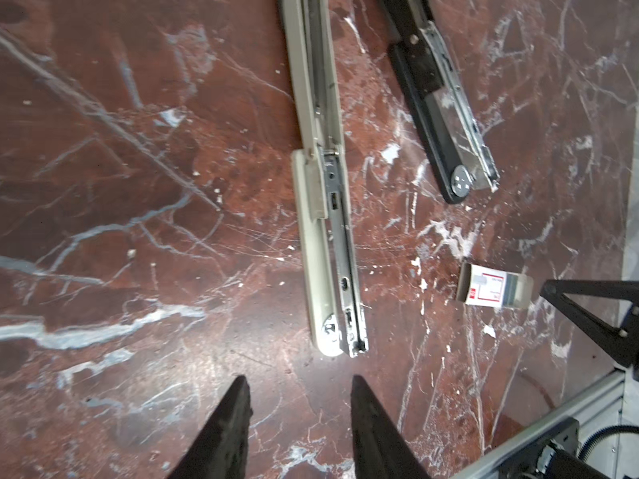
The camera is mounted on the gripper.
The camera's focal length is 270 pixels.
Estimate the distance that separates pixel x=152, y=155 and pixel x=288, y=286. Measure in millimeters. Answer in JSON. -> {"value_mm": 121}
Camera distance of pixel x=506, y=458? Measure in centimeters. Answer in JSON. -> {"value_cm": 37.2}
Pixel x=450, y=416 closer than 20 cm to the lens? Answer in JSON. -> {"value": false}
